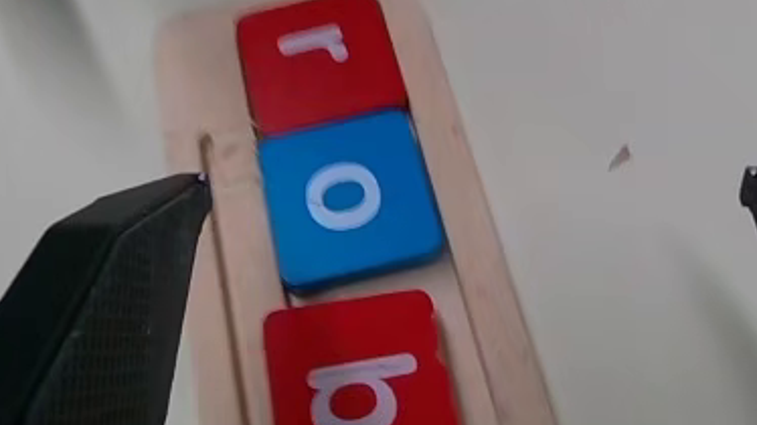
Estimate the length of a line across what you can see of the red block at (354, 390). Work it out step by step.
Physical span ≈ 3.0 cm
Endpoints: (275, 407), (447, 372)
Apparent span = √((447 - 275)² + (407 - 372)²) = 176 px
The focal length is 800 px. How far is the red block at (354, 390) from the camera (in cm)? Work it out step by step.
Distance from the camera = focal length × physical span / apparent span = 800 × 3.0 / 176 = 13.6 cm
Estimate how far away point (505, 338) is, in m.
0.147
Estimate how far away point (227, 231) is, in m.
0.153
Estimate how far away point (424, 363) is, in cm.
13.8
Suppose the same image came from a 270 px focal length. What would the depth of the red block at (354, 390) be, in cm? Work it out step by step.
Distance from the camera = focal length × physical span / apparent span = 270 × 3.0 / 176 = 4.6 cm
